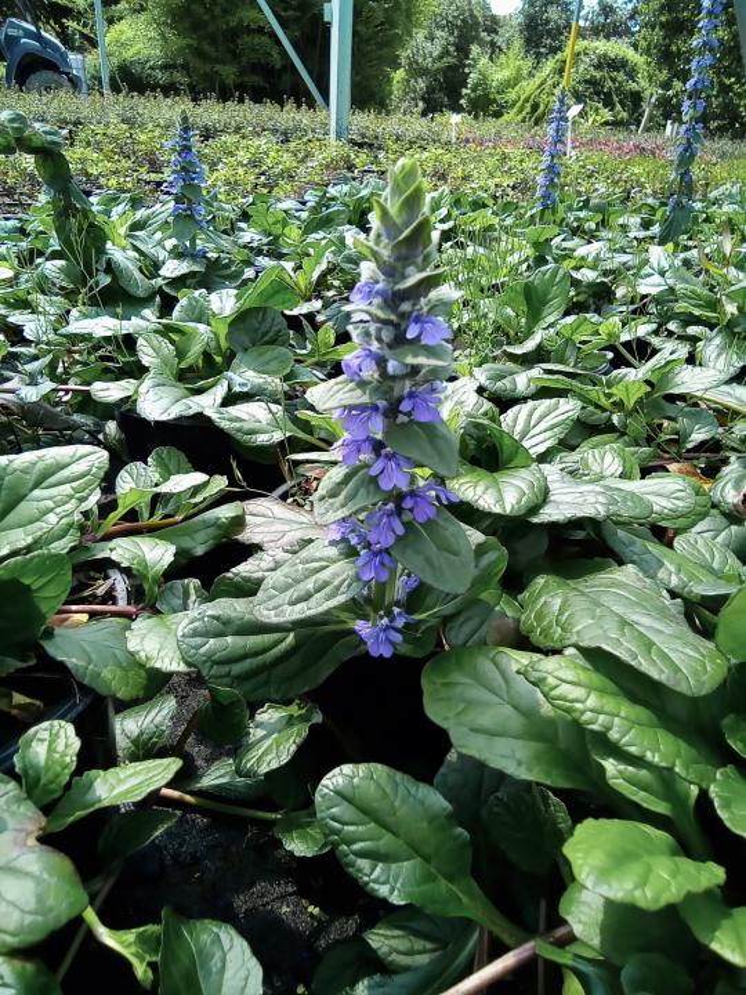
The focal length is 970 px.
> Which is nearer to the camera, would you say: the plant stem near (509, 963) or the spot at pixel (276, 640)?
It's the plant stem near (509, 963).
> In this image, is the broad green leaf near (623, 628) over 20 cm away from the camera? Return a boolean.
True
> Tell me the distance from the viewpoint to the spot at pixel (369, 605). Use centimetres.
The camera is 28.9 cm from the spot at pixel (369, 605).
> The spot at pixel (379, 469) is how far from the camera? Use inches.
I'd estimate 9.8 in.
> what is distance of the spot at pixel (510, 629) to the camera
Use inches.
Around 11.7 in.
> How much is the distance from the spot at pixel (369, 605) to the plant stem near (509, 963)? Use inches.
Around 4.1 in, point to point.
